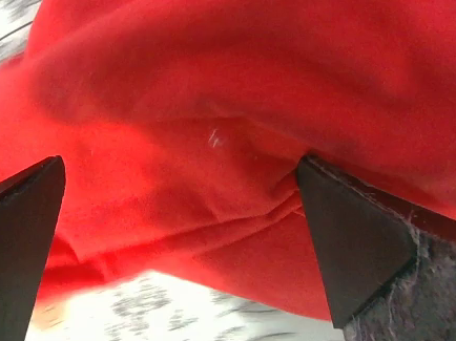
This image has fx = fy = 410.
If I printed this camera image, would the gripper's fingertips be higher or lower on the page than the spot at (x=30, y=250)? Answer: higher
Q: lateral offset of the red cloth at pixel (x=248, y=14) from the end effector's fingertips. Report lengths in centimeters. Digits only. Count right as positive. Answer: 2.1
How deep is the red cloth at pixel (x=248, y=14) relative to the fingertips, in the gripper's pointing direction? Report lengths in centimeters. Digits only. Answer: 2.4
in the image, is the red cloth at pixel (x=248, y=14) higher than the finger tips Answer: yes
